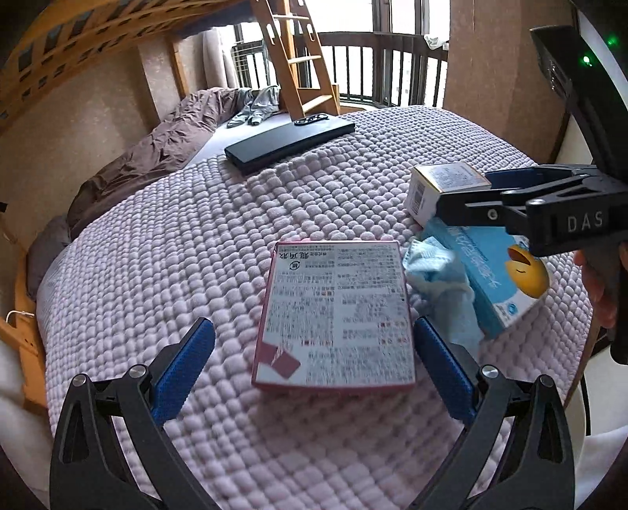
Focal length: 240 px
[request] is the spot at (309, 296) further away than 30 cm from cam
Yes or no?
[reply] no
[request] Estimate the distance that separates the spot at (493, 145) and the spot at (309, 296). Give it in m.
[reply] 0.350 m
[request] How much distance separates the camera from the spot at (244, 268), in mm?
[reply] 149 mm
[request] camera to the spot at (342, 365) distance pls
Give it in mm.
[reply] 85 mm
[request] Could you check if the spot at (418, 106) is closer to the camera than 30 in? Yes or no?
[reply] yes
